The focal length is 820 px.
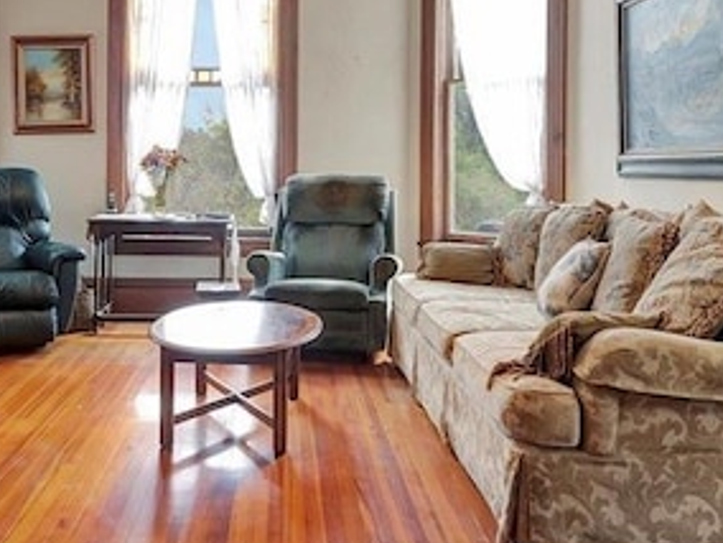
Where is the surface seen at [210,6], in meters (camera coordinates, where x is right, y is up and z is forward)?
(-1.08, 1.89, 5.58)

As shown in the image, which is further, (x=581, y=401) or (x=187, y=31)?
(x=187, y=31)

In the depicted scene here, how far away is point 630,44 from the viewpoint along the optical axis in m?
4.24

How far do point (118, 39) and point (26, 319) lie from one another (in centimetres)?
209

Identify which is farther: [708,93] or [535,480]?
[708,93]

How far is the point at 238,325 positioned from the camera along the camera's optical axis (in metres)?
3.51

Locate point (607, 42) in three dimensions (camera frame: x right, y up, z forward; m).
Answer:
(1.33, 1.27, 4.59)

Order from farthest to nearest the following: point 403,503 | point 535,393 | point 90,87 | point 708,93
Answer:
point 90,87 > point 708,93 > point 403,503 > point 535,393

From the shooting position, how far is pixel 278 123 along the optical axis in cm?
567

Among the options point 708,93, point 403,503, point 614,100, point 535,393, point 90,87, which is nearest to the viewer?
point 535,393

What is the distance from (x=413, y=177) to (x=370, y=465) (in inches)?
112

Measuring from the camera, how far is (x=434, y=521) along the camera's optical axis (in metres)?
2.82

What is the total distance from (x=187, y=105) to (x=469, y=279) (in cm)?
243

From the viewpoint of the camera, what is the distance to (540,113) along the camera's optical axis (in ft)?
17.2

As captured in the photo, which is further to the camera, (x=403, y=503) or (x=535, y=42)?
(x=535, y=42)

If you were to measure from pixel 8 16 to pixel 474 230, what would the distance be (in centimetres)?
357

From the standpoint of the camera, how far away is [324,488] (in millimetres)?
3020

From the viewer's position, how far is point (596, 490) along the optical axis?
2557 mm

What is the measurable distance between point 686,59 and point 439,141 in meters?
2.09

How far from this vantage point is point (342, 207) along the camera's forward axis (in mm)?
5094

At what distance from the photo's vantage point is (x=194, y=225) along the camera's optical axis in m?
5.22

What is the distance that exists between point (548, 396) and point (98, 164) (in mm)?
4072

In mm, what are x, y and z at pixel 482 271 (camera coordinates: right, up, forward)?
(626, 24, 4602)
